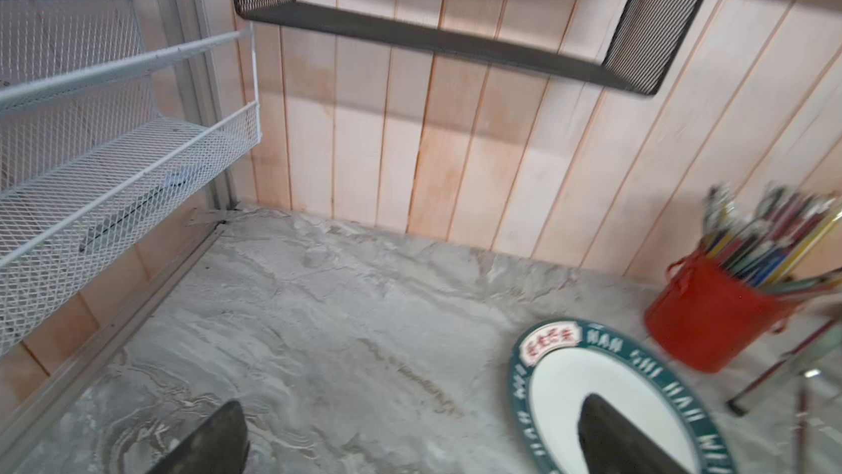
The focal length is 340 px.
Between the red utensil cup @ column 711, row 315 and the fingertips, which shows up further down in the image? the fingertips
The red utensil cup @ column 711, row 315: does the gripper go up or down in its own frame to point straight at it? down
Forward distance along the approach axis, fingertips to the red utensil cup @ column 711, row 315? 21.4 cm
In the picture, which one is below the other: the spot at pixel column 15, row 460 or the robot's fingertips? the spot at pixel column 15, row 460
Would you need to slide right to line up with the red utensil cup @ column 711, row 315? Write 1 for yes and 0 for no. 1
